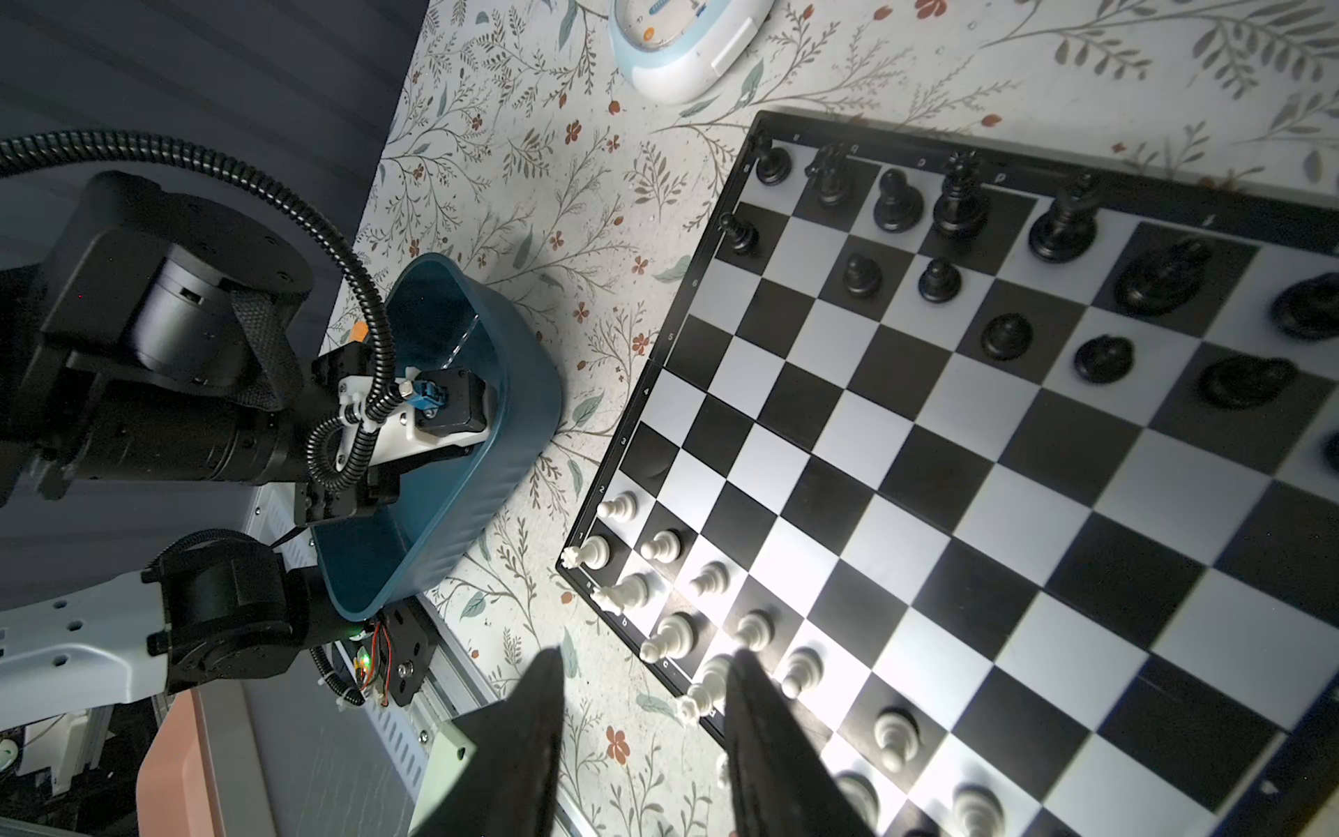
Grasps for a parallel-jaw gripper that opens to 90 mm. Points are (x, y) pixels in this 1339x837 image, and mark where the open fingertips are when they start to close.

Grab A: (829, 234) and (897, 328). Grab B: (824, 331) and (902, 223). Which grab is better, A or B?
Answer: A

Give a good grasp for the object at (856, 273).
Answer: [[844, 249], [881, 309]]

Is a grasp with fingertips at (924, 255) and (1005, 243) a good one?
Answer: No

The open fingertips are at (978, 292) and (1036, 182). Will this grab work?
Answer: No

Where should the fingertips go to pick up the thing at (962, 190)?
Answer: [[932, 252], [989, 158]]

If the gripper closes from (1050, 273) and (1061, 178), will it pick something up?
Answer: Yes

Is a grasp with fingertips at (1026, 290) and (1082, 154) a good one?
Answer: Yes

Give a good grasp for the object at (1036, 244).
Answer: [[1034, 283], [1100, 165]]

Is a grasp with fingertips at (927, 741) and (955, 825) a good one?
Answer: No

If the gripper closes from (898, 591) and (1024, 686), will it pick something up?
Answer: No

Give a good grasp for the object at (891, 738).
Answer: [[880, 769], [914, 700]]

